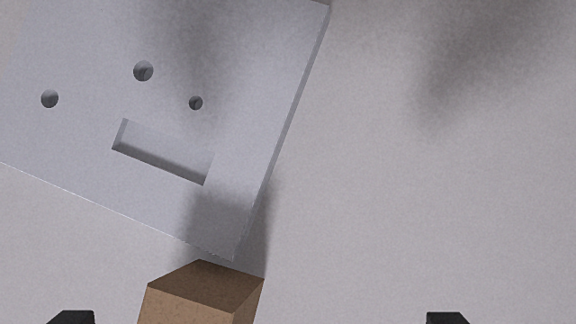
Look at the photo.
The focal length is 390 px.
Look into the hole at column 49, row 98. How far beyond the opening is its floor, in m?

0.01

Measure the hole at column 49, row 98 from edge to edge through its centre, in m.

0.01

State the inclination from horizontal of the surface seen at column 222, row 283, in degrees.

90

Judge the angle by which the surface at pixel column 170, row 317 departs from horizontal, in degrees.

0

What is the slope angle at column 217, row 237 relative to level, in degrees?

0

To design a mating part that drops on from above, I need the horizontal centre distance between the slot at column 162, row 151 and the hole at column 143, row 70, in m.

0.04

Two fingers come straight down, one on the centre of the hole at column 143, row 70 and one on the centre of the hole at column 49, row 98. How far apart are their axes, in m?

0.05

